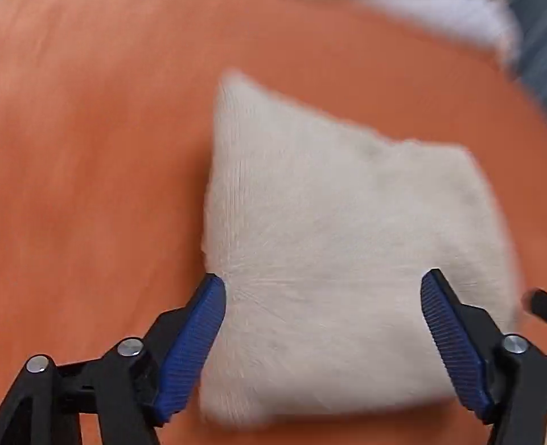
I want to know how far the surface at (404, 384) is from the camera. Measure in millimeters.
The camera is 212 millimeters from the surface at (404, 384).
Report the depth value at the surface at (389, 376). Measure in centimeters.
Roughly 21.0 centimeters from the viewpoint.
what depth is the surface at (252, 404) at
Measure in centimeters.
It's about 18.8 centimeters away.
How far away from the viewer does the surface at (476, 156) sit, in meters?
It's about 0.559 meters away.
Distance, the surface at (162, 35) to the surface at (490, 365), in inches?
I get 21.2 inches.
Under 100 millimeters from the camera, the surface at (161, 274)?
no
